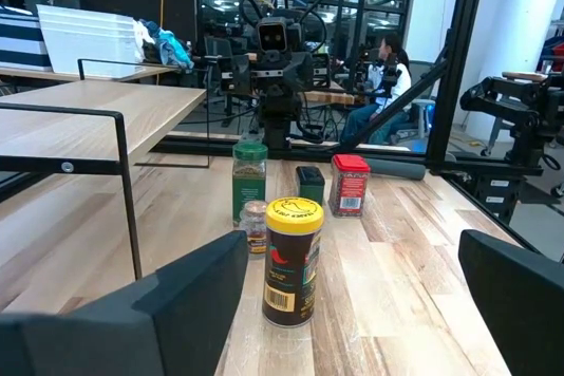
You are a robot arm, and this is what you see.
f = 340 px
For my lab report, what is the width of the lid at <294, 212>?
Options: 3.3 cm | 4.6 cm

4.6 cm

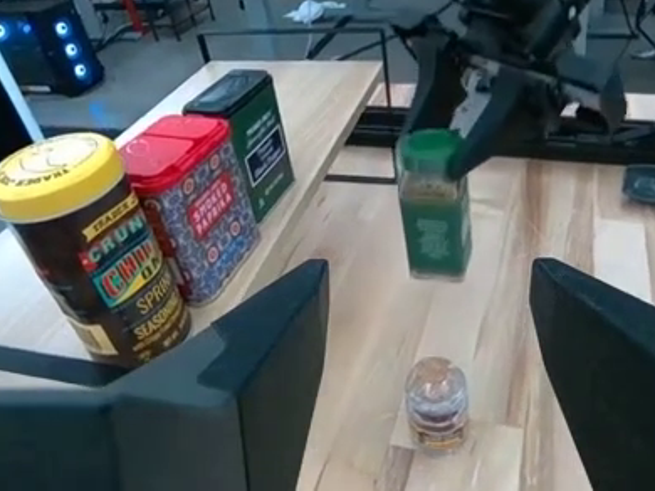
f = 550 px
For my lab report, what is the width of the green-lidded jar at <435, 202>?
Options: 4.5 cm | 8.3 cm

4.5 cm

